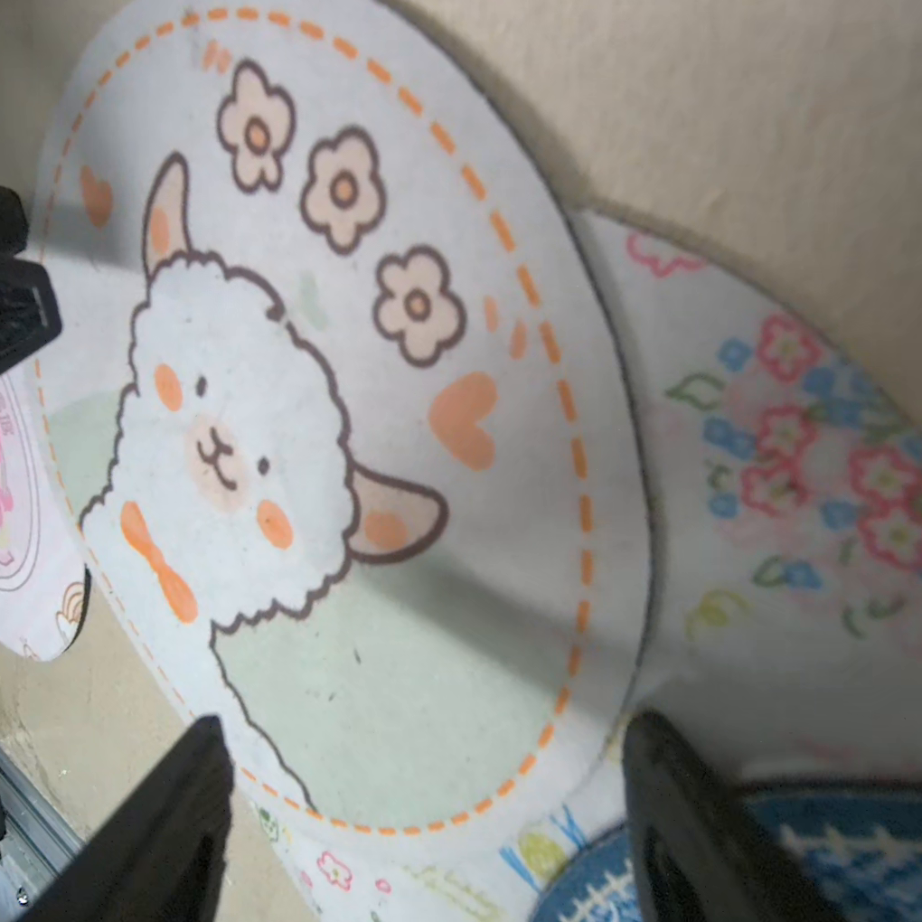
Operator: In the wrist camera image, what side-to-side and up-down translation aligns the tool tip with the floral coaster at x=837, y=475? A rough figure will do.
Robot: Right 5 centimeters; up 5 centimeters
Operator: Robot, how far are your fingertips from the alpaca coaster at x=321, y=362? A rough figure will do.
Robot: 7 centimeters
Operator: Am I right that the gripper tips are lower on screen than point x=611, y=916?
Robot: No
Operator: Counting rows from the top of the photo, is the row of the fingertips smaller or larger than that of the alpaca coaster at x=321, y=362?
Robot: Larger
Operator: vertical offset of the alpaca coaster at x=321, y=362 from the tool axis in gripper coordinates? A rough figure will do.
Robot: Up 4 centimeters
